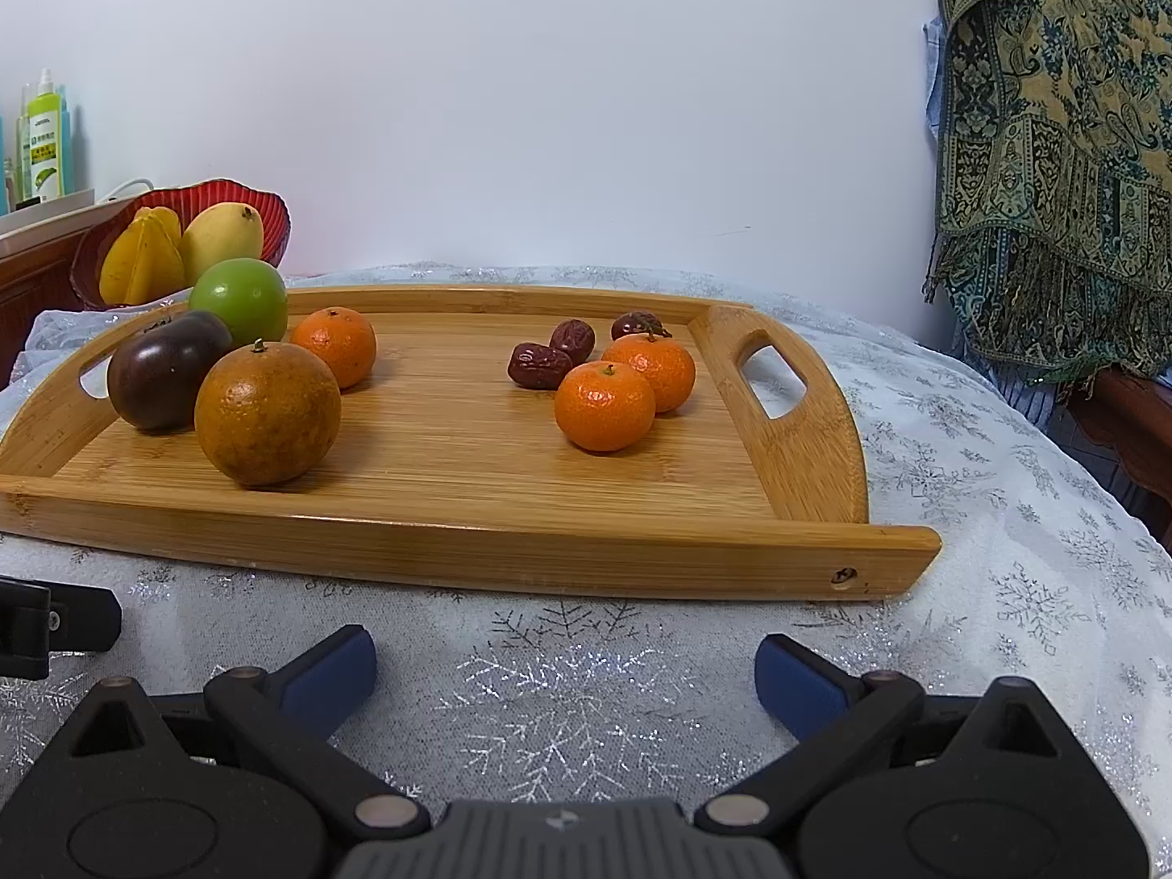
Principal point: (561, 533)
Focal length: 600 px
**Question:** position of the date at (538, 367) wrt camera, x right, y down, z forward, units m?
**Answer:** [-0.012, -0.056, 0.265]

